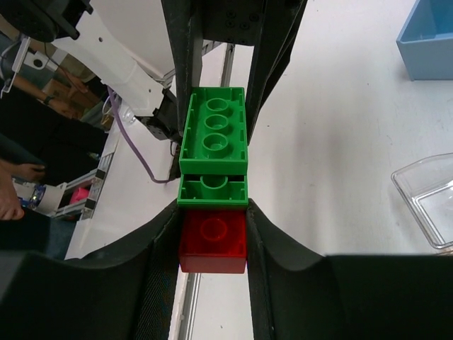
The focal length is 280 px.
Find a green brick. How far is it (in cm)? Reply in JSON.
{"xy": [214, 142], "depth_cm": 14.0}
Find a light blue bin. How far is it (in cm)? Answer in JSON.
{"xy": [425, 49], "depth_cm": 30.9}
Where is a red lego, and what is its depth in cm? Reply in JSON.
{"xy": [213, 247], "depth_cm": 12.5}
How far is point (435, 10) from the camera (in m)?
0.34
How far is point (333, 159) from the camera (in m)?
0.40
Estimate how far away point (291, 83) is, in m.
0.52
